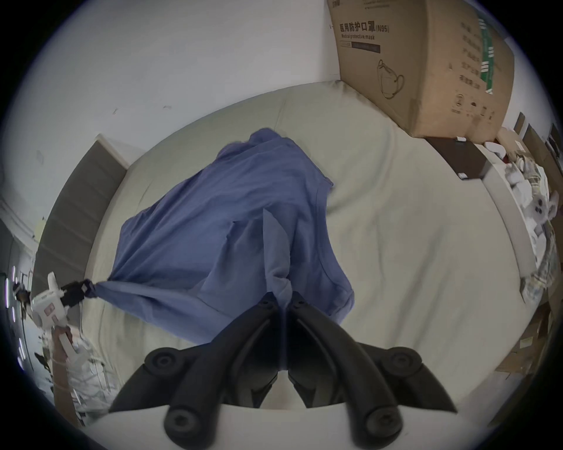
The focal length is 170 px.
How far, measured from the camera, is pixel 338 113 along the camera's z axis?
1.343 ft

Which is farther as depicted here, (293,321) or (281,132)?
(281,132)

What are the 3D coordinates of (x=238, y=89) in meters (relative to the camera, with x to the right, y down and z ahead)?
(-0.213, -0.679, 0.632)

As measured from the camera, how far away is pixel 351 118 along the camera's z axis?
1.262 feet

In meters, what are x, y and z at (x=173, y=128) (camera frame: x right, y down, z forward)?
(-0.632, -0.569, 0.736)

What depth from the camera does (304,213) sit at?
9.30 inches

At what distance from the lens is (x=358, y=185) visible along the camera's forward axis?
0.27 metres

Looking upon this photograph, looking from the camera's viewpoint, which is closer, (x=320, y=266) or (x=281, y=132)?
(x=320, y=266)

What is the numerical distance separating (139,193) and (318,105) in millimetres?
754

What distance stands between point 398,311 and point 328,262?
4.94 inches

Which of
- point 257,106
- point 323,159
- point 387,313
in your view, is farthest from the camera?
point 257,106

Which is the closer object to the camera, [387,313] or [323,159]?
[387,313]

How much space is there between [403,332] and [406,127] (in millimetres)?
476

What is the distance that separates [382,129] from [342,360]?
0.48 meters

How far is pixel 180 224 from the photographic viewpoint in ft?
0.89

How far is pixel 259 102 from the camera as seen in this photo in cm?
58.7

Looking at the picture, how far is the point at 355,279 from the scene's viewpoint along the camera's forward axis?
20.8 centimetres

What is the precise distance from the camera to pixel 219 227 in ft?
0.84

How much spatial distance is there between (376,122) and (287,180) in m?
0.34

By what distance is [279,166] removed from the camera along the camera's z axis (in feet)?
0.91

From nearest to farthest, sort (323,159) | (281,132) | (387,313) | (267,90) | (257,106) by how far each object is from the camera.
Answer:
1. (387,313)
2. (323,159)
3. (281,132)
4. (257,106)
5. (267,90)

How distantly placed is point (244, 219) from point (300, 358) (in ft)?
0.67

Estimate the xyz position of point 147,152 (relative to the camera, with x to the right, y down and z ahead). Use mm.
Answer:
(-863, -472, 777)
